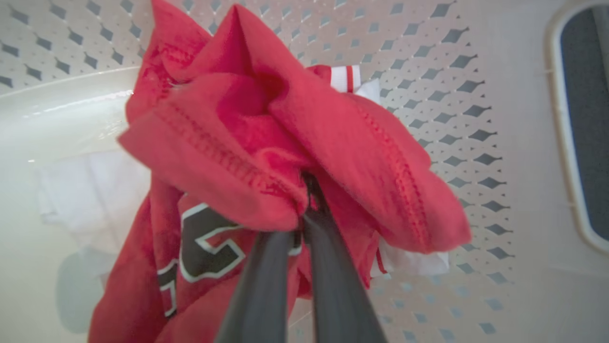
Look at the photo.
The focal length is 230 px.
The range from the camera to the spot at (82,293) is 126 mm.
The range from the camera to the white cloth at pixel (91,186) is 130 mm.
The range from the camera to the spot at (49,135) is 122 mm.
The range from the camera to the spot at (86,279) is 127 mm.
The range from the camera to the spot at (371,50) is 121 mm.
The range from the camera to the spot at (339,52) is 132 mm.
